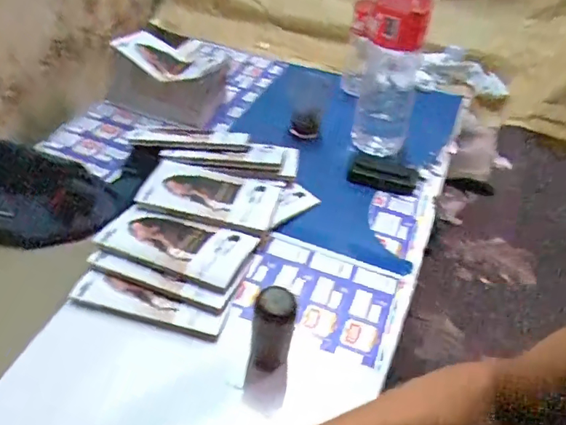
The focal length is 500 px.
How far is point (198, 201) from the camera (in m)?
0.669
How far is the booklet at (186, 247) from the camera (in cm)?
61.3
